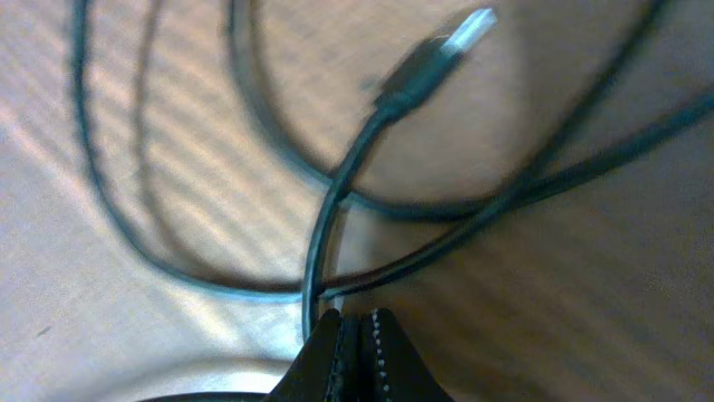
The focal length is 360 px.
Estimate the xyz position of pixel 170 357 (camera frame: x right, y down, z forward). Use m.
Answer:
(-0.059, 0.049, 0.112)

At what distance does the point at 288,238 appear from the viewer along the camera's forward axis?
105 millimetres

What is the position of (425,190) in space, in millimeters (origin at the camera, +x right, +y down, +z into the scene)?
(18, -3, 97)

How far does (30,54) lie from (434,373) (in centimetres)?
17.8

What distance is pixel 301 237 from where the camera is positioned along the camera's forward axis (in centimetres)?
10.4

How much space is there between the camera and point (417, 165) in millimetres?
98

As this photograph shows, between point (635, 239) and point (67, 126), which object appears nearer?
point (635, 239)

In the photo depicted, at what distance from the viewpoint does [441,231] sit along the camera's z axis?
0.095 m

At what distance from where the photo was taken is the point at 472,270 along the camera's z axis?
93 millimetres

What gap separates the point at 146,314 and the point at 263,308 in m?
0.042

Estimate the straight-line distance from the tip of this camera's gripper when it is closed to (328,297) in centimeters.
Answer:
1.2

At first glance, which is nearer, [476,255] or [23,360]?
[476,255]

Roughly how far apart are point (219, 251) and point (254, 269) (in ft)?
0.043

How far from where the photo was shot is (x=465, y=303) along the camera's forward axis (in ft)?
0.304

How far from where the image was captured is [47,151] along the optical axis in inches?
5.09

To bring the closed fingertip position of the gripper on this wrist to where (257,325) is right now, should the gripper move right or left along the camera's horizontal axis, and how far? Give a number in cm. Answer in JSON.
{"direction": "left", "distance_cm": 2.9}

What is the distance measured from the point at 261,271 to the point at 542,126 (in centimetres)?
8.6

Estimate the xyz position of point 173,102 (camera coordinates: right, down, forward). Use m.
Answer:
(-0.061, -0.032, 0.117)

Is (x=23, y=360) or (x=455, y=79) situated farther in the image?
(x=23, y=360)

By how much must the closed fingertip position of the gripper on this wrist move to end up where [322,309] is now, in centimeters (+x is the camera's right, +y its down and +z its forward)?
(-0.9, -0.3, 0.6)

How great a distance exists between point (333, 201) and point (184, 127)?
5.6 centimetres

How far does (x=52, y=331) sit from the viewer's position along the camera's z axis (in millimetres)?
124

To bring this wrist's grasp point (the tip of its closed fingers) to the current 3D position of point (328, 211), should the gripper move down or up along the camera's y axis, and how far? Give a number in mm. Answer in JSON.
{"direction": "up", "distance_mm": 31}

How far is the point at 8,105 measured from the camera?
13.5 cm

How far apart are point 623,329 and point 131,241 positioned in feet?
0.466
